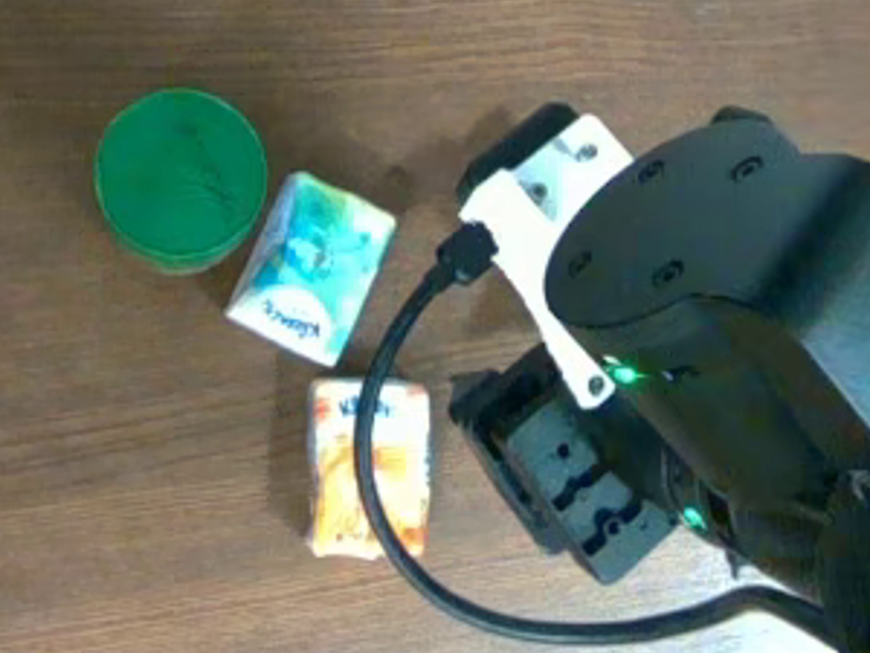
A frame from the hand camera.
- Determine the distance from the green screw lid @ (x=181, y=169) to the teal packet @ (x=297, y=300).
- 8.6 cm
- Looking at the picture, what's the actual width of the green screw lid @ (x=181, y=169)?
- 6.3 cm
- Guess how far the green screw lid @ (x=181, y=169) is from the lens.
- 36.2 cm
